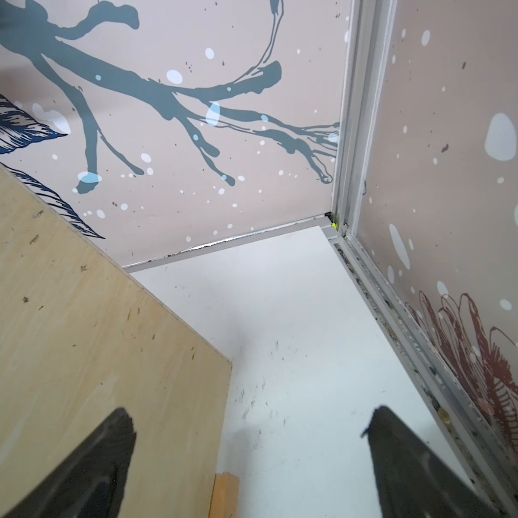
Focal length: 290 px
How far ahead along the tool axis is the plywood sheet located at (1, 335) from the TCP? Use mm. No need to be exact. Just the number. 52
Operator check: the plywood sheet located at (1, 335) left or right of TCP? left
